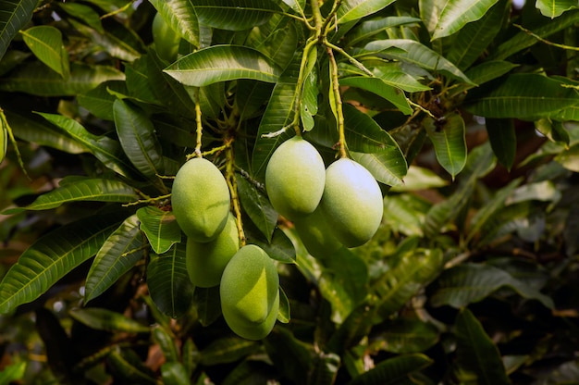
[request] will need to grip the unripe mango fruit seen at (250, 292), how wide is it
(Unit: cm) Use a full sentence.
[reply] From the image, the width of the unripe mango fruit seen at (250, 292) is estimated at 6.3 cm.
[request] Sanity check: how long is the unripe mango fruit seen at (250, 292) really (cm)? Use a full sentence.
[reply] Tip to tip, the unripe mango fruit seen at (250, 292) measures about 10.1 cm.
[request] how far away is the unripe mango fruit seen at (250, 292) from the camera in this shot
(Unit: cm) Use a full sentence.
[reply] In camera coordinates, the unripe mango fruit seen at (250, 292) has a depth of 99.3 cm.
